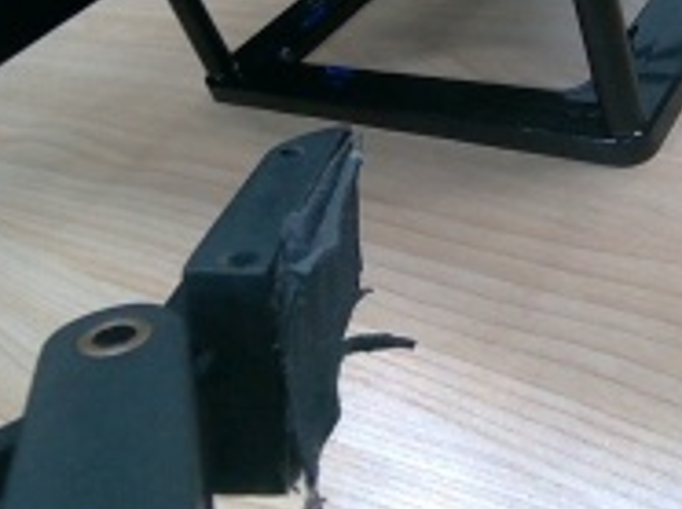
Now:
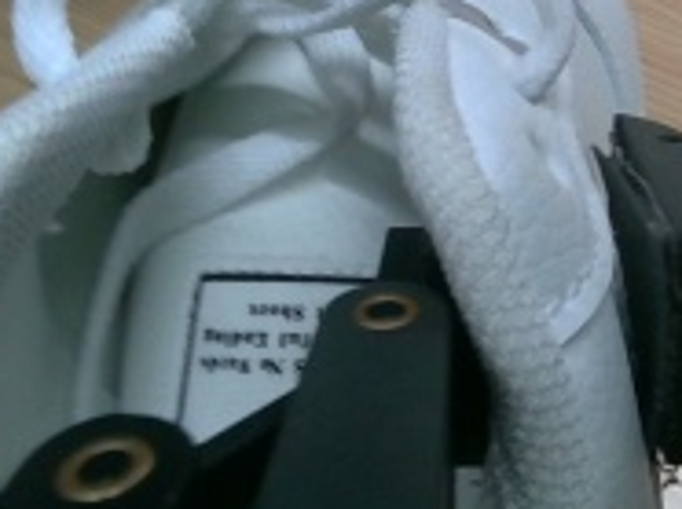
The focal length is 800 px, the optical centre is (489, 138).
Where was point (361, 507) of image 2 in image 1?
on the gripper
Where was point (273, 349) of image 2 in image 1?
out of view
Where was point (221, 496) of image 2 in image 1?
on the gripper
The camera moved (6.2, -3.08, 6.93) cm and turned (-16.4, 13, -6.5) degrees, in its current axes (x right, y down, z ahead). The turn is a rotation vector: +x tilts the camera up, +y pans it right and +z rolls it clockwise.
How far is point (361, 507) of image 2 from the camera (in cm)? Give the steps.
Match in image 1: it moves with the camera, so can't triangulate
Estimated depth ≈ 5.1 cm
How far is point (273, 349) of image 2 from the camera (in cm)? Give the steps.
Match in image 1: out of view, so can't triangulate
Estimated depth ≈ 9.3 cm
